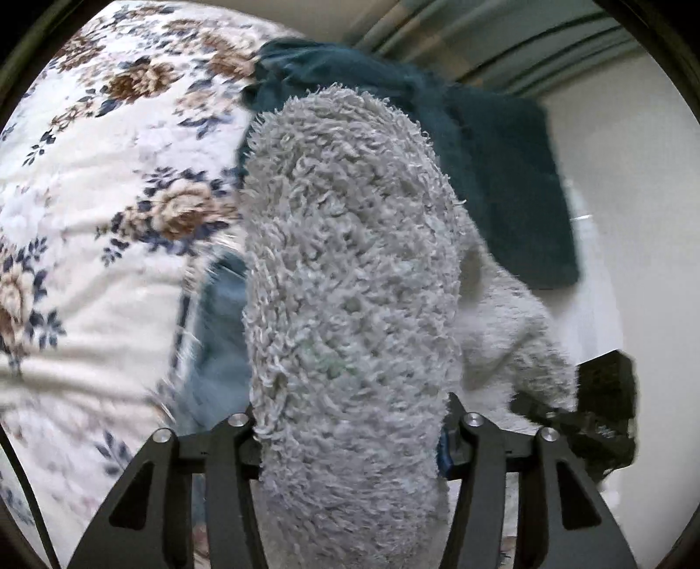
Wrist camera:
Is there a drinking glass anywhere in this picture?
No, there is no drinking glass in view.

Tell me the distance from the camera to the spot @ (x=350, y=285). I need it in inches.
2.8

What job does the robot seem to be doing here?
Handling or folding laundry

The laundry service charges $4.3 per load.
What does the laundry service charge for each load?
$4.3 per load

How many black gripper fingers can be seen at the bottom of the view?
There are two black gripper fingers.

